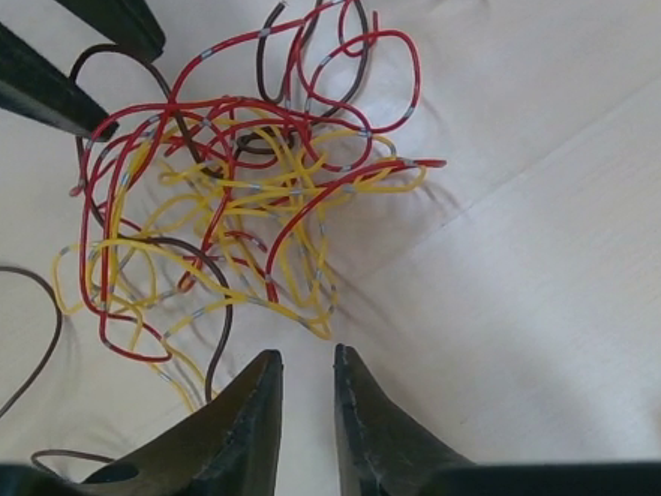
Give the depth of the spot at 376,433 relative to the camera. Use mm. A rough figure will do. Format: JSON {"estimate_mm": 88}
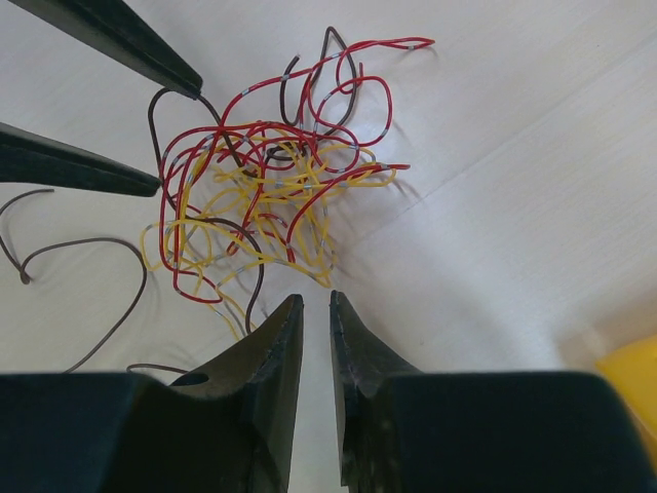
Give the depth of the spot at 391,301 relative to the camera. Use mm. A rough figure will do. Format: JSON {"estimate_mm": 187}
